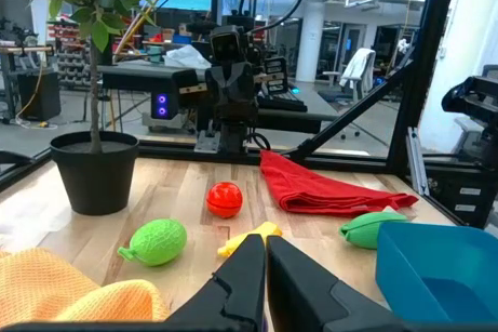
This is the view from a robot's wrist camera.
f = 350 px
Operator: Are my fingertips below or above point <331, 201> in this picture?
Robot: Below.
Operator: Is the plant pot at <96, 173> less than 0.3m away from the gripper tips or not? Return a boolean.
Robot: False
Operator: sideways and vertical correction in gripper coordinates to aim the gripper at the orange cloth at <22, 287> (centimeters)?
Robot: Left: 20.0cm, down: 13.4cm.
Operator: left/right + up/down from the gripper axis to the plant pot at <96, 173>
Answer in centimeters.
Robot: Left: 19.7cm, down: 8.8cm.
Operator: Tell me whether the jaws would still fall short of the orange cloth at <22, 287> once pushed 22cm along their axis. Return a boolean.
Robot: False
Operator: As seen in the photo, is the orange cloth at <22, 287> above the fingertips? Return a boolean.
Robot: False.
